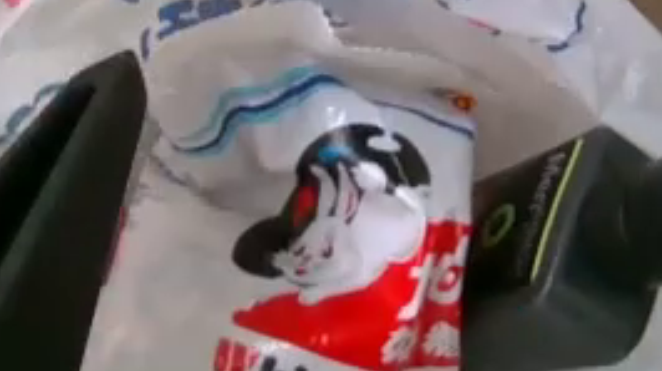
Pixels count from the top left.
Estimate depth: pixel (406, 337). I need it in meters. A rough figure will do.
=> Seen from the camera, pixel (406, 337) lies at a depth of 0.22 m.
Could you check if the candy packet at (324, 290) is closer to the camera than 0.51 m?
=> yes
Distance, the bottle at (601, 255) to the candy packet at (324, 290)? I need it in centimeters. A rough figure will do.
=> Straight-line distance, the bottle at (601, 255) to the candy packet at (324, 290): 8 cm.
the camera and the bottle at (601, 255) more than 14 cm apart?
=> yes
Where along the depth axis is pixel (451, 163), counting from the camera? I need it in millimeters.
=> Along the camera's viewing axis, pixel (451, 163) is 235 mm out.
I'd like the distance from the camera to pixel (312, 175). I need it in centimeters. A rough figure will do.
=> From the viewpoint of this photo, pixel (312, 175) is 24 cm away.
